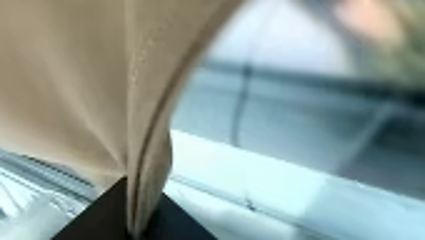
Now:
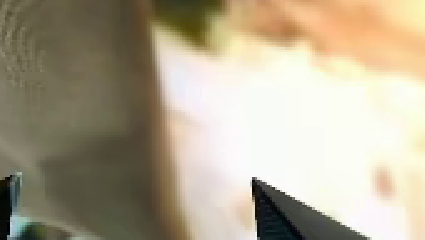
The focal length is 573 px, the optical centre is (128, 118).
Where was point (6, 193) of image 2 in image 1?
on the gripper
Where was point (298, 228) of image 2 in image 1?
on the gripper
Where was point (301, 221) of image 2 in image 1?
on the gripper
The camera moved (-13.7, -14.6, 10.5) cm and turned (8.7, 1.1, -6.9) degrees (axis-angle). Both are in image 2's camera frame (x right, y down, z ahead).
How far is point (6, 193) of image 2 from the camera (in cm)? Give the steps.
Same point in image 1: it moves with the camera, so can't triangulate
Depth by eye ≈ 18.3 cm
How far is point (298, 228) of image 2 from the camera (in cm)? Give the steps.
Same point in image 1: it moves with the camera, so can't triangulate
Depth by eye ≈ 15.8 cm
